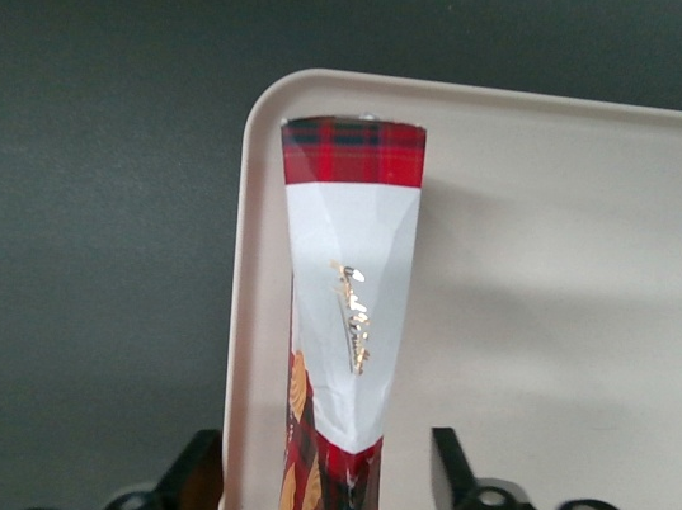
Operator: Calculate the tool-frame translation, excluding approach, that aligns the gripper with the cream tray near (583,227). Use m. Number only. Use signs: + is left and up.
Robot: -0.13, 0.07
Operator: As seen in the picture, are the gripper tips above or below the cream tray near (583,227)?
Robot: below
